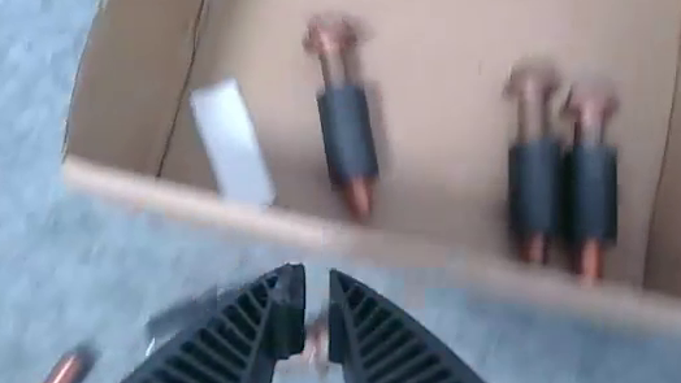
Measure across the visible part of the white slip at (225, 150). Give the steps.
Real span ≈ 1.9 cm
Endpoints: (208, 157), (257, 139)
Span in the image = sqrt((257 - 208)^2 + (157 - 139)^2) = 52 px
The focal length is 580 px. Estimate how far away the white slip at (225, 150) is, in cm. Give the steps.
Depth = focal length * real span / span in the image = 580 * 1.9 / 52 = 21.2 cm
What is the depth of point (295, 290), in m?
0.120
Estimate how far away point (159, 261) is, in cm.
21.4
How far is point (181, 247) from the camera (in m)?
0.215
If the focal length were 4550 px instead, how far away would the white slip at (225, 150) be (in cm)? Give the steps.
Depth = focal length * real span / span in the image = 4550 * 1.9 / 52 = 166.2 cm
